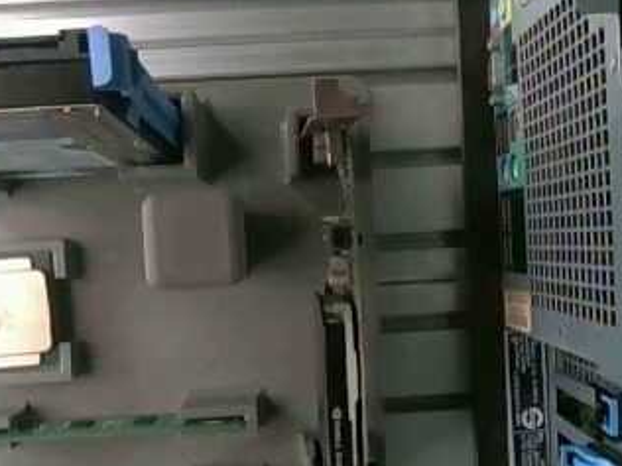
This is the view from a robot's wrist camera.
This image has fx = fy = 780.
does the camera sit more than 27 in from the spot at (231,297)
no
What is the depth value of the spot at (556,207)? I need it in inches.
11.3 in
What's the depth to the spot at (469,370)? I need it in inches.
14.7 in
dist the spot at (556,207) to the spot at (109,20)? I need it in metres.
0.226 m
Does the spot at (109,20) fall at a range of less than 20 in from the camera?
yes
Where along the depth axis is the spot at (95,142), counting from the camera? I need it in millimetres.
272 mm
